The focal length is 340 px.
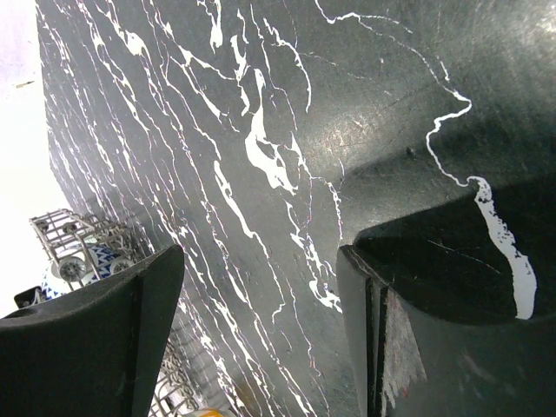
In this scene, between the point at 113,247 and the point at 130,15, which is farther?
the point at 113,247

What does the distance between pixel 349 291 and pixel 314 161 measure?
2.18 inches

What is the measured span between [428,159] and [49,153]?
2.948 ft

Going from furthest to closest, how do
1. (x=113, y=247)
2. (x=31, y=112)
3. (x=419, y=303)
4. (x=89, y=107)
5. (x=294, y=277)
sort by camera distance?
(x=31, y=112)
(x=113, y=247)
(x=89, y=107)
(x=294, y=277)
(x=419, y=303)

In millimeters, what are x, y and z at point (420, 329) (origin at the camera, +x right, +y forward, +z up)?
(30, 73, -25)

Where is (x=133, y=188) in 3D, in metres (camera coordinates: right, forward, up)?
(-0.159, 0.372, 0.026)

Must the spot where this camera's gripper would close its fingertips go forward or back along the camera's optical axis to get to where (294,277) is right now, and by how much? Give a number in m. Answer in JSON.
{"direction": "forward", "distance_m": 0.045}

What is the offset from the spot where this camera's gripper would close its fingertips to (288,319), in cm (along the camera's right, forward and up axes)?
(1.5, 7.0, -5.2)

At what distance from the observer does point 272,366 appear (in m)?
0.274

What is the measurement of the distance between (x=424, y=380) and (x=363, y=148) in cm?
7.9

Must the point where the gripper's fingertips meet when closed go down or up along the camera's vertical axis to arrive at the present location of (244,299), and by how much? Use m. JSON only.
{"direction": "down", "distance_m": 0.050}

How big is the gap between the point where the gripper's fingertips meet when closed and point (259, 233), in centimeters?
5.6

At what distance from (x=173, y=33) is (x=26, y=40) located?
393mm

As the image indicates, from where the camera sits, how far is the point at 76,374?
2.64 inches

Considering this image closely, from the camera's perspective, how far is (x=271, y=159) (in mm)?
167

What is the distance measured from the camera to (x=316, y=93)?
0.426ft

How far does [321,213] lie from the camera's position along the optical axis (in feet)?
0.509

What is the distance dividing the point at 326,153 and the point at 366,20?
5.0cm

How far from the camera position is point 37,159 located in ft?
2.804

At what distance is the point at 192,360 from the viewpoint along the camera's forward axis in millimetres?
498

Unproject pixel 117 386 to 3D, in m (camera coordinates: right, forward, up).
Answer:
(-0.041, 0.086, -0.044)

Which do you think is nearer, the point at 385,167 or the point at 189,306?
the point at 385,167

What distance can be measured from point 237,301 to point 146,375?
0.168 metres

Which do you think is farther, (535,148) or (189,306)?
(189,306)

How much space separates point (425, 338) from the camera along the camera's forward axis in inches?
2.78

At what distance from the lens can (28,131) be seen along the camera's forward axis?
0.697 m

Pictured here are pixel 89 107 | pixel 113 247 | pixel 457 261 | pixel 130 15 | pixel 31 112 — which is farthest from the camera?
pixel 31 112
